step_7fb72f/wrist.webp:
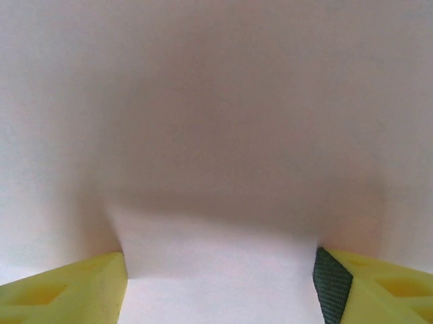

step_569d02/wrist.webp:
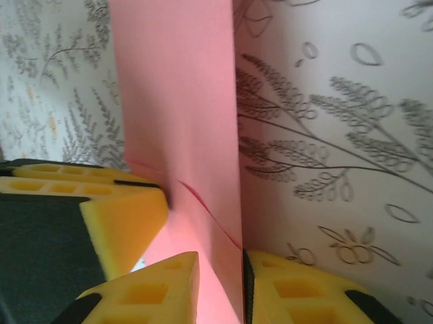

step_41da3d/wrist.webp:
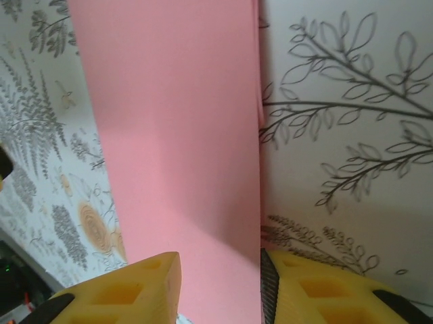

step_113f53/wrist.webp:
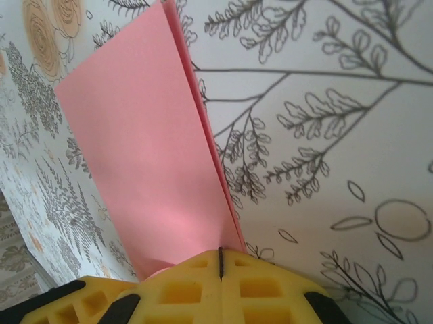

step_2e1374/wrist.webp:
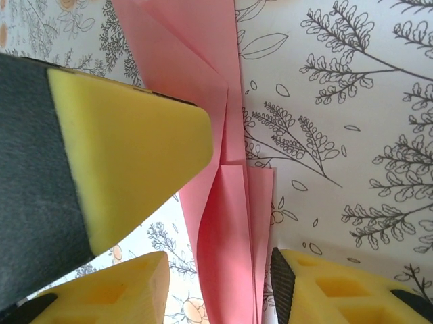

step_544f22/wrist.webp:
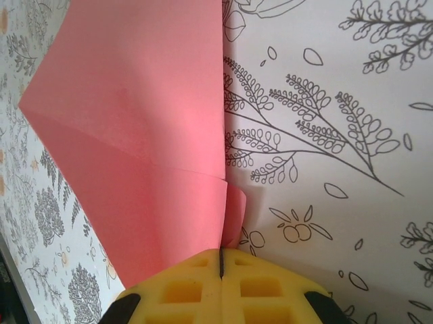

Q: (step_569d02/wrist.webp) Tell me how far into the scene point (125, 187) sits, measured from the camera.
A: 4.3 inches
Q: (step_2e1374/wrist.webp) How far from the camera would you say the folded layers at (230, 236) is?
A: 4.5 inches
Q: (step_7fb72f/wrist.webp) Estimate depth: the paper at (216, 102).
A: 2.8 inches
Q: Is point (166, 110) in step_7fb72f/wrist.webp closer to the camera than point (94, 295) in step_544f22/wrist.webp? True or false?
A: True
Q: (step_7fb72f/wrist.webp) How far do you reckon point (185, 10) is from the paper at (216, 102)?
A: 0.9 inches
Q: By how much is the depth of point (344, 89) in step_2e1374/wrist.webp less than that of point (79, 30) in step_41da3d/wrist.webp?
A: 1.5 inches
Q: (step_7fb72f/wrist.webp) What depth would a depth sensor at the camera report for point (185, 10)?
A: 2.5 inches
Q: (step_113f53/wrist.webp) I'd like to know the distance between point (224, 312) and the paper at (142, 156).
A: 2.7 inches
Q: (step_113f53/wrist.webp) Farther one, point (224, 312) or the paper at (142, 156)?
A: The paper at (142, 156)
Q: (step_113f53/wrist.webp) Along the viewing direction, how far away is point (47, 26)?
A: 5.0 inches
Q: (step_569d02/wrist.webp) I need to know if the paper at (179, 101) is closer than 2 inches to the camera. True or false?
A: False
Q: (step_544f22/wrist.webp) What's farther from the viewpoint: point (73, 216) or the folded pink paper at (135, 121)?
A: Point (73, 216)
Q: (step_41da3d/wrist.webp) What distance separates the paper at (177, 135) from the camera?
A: 4.2 inches
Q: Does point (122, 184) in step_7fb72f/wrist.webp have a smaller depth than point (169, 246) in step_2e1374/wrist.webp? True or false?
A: True
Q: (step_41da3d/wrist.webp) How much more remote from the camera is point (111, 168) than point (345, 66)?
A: 3.3 inches
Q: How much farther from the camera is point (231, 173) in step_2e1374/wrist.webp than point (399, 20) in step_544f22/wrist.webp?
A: 2.1 inches
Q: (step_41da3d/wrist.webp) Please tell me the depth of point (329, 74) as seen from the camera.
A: 2.6 inches
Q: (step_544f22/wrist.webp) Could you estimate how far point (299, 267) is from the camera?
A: 3.1 inches
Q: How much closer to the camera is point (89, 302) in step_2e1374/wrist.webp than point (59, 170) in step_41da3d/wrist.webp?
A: 5.2 inches
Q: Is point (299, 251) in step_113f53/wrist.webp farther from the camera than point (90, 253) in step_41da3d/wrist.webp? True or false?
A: False
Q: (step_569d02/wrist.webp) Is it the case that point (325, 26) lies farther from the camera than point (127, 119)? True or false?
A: False
